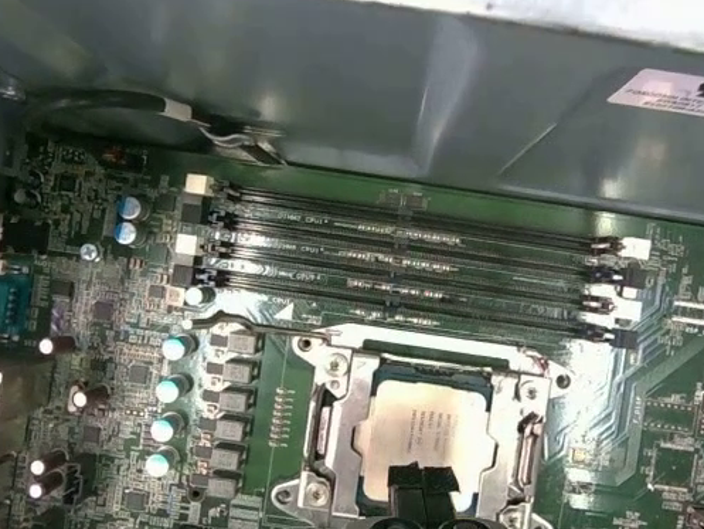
Could you tell me how far apart the surface at (190, 230) and the cpu at (431, 424) really are? 106 mm.
Camera-to-cpu at (431, 424) range? 194 mm.
depth from camera for the surface at (336, 481) 198 mm.
Not the pixel distance, the real one: how far is the surface at (456, 43) from the surface at (204, 368)? 156 mm.
Which object lies further away from the lens, the surface at (456, 43) or the surface at (485, 128)? The surface at (485, 128).
Distance of the surface at (336, 481) relative to the surface at (431, 277)? 80 mm.
If you stretched a string from the surface at (485, 128) straight to the surface at (507, 518), how long would it be? 141 mm.
Estimate how far from the lens the surface at (431, 277) is. 202 mm.
